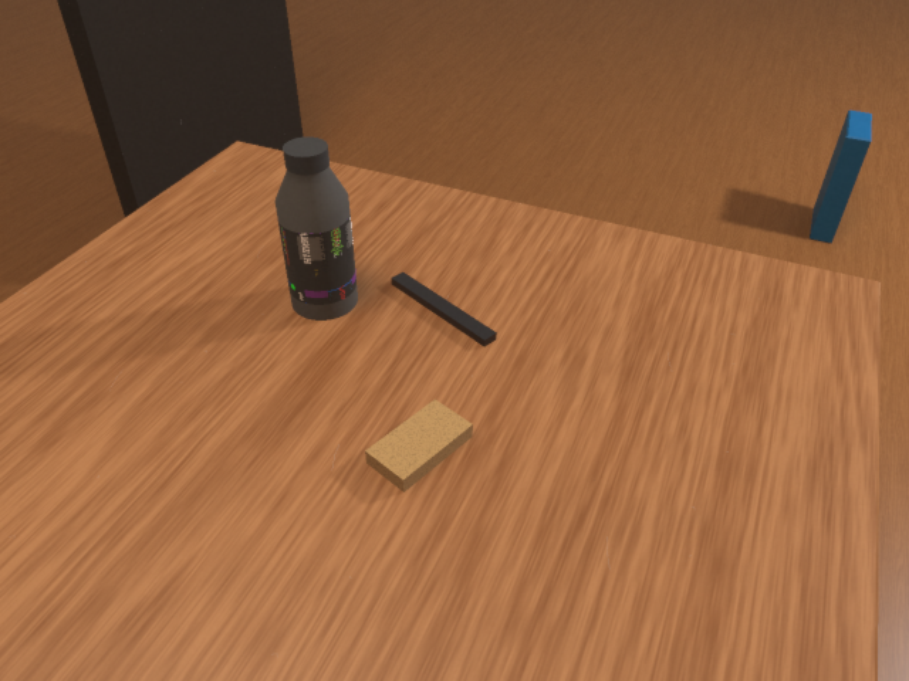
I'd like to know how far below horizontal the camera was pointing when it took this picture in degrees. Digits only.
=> 40
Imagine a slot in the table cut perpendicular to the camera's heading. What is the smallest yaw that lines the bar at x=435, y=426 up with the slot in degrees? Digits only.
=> 47
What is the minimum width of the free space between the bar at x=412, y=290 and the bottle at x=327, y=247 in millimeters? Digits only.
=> 29
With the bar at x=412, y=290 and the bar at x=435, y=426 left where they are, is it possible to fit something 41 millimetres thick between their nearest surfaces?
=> Yes.
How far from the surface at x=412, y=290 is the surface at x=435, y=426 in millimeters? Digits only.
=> 151
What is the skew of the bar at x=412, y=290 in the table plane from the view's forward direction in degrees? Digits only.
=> 44
